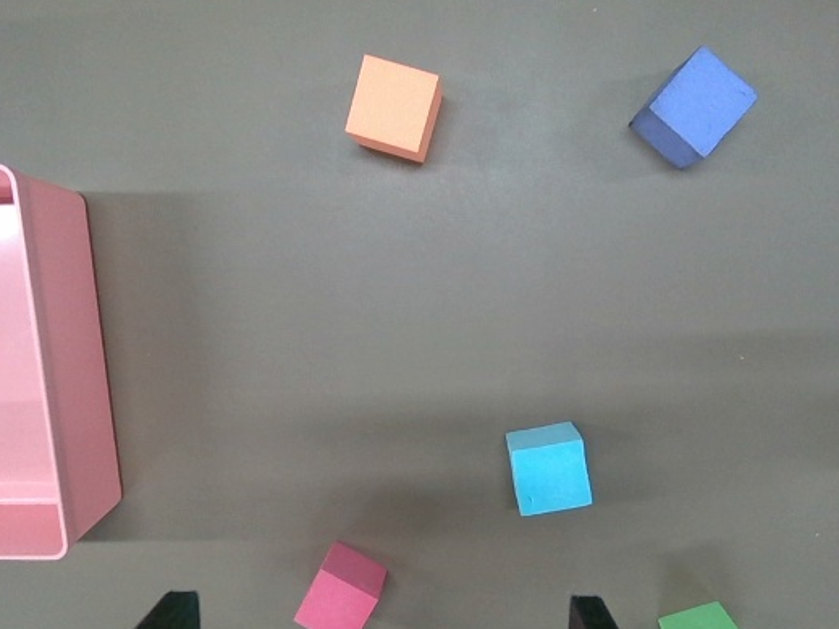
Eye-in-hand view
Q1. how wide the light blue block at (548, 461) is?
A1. about 6.1 cm

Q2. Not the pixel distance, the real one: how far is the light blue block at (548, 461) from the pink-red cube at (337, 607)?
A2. about 23.1 cm

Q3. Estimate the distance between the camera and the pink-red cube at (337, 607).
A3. about 56.2 cm

